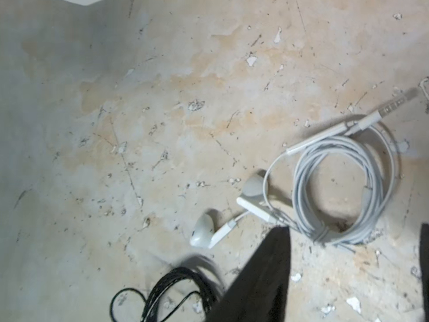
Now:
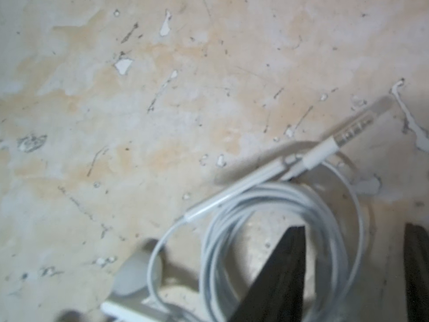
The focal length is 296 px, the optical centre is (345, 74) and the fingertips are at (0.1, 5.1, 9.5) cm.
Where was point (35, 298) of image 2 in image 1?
[193, 199]
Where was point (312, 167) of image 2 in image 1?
[364, 128]
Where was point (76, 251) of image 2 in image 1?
[217, 173]
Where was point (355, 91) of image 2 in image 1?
[395, 83]
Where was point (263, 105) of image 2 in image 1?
[335, 89]
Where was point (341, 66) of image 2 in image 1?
[387, 66]
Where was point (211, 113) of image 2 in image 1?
[302, 93]
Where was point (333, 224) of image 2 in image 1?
[375, 168]
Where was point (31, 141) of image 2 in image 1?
[196, 104]
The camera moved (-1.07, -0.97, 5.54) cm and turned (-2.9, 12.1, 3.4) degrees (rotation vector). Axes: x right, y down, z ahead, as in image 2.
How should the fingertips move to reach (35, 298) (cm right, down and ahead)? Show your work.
In image 1: (193, 199)
Lens distortion: small
With the camera's turn undone = (193, 199) rotated by (2.9, -12.1, -3.4) degrees = (117, 210)
Shift in y = 210 − 298 = -88 px
Pixels from centre = 210 − 74 = 136 px
Depth = (focal length × move down − pixels from centre × move ahead) / shift = (296 × (-0.97) − 136 × 5.54) / (-88) = (-287.12 − 753.44) / (-88) = -1040.56 / (-88) = 11.8 cm
Right of the camera ≈ -12.4 cm
Down from the camera ≈ 8.3 cm
Offset = (right, down, depth) − fingertips = (-12.4, 8.3, 11.8) − (0.1, 5.1, 9.5) = (-12.5, 3.2, 2.3) cm
If I closed now, would that point be between the fingertips? no
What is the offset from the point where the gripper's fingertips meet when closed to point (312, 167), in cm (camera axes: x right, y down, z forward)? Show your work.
In image 1: (364, 128)
Lens distortion: small
With the camera's turn undone = (364, 128) rotated by (2.9, -12.1, -3.4) degrees = (304, 114)
Shift in y = 114 − 167 = -53 px
Pixels from centre = 114 − 74 = 40 px
Depth = (focal length × move down − pixels from centre × move ahead) / shift = (296 × (-0.97) − 40 × 5.54) / (-53) = (-287.12 − 221.6) / (-53) = -508.72 / (-53) = 9.6 cm
Right of the camera ≈ -1.1 cm
Down from the camera ≈ 2.8 cm
Offset = (right, down, depth) − fingertips = (-1.1, 2.8, 9.6) − (0.1, 5.1, 9.5) = (-1.2, -2.3, 0.1) cm
If I closed now, would that point be between the fingertips? no
